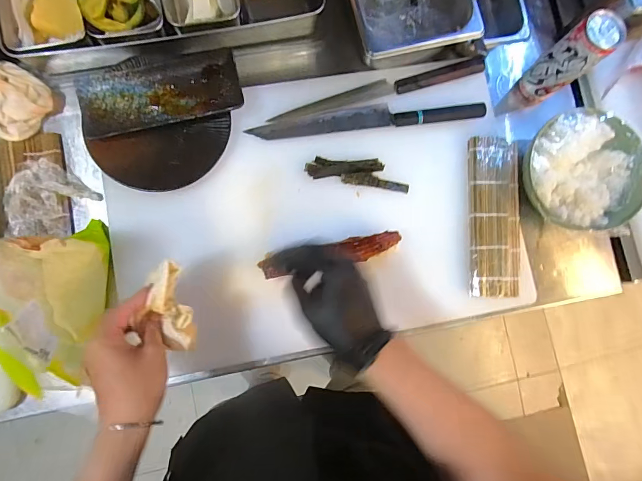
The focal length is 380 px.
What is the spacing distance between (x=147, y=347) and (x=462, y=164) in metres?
0.484

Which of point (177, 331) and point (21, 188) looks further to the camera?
point (21, 188)

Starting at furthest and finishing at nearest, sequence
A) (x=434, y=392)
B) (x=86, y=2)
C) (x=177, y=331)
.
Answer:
(x=86, y=2)
(x=177, y=331)
(x=434, y=392)

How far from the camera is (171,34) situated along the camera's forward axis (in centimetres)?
54.9

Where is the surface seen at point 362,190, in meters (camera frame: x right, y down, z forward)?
(0.062, -0.075, 0.565)

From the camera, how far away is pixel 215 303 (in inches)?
21.13

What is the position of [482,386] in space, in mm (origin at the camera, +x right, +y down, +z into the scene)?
(621, 560, 1444)

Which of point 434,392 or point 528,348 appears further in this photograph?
point 528,348

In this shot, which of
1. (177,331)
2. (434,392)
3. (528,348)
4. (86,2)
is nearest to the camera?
(434,392)

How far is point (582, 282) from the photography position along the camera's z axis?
1.921 ft

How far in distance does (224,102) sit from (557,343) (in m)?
1.504

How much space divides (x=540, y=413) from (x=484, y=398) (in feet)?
0.802

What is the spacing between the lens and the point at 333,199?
0.561 m

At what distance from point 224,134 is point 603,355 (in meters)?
1.667

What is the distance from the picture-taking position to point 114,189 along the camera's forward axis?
0.514 meters

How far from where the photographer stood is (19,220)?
51.3cm

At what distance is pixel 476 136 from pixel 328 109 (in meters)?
0.226

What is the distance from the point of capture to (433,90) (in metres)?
0.574

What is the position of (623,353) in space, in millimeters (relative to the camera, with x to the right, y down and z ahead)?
(1186, 444, 1476)

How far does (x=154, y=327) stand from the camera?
42.1 centimetres

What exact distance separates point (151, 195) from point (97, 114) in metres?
0.132

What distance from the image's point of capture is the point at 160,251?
0.519 metres

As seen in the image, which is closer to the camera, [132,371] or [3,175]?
[132,371]
